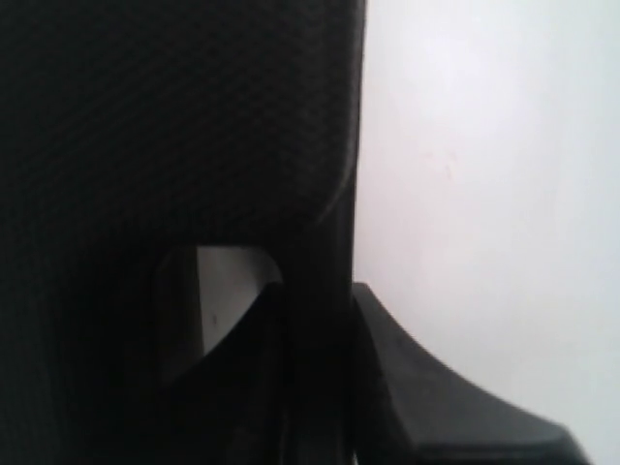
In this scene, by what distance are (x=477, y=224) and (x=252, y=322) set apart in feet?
0.245

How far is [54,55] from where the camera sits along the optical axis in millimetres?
75

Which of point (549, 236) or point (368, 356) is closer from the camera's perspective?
point (368, 356)

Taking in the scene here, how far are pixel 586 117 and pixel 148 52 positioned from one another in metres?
0.111

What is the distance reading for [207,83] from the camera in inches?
3.06

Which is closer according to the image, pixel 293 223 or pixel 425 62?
pixel 293 223

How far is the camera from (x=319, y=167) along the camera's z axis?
85 millimetres

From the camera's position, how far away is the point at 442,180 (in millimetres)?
132

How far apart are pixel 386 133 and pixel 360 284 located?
0.135 ft

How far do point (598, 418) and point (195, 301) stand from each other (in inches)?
5.29

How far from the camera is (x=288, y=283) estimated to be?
0.098m

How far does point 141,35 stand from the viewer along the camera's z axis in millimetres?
75

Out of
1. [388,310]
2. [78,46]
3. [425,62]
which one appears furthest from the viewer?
[388,310]

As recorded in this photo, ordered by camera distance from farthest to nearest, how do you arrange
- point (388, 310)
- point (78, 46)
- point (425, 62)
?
point (388, 310) > point (425, 62) > point (78, 46)

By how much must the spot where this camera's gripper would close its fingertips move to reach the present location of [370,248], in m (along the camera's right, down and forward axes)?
(0.016, -0.023, 0.018)

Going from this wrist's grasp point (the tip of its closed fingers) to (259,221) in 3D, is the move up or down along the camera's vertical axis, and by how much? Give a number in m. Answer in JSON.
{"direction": "up", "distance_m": 0.032}

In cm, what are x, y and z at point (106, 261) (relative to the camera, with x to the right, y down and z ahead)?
(-3.6, 0.9, 8.6)

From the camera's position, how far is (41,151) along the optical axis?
0.079 meters

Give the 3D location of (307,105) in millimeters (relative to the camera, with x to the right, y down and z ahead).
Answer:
(0, -18, 81)

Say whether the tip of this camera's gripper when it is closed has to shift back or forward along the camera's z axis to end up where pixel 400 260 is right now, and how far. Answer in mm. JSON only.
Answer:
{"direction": "forward", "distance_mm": 19}

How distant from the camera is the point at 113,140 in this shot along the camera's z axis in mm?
79

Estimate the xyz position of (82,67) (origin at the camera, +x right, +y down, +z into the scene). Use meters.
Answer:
(-0.035, -0.023, 0.076)

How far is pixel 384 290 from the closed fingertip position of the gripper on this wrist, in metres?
0.032

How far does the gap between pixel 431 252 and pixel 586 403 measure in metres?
0.075

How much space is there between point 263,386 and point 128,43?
2.24 inches

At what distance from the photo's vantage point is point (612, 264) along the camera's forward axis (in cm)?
14.0

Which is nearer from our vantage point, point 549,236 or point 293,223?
point 293,223
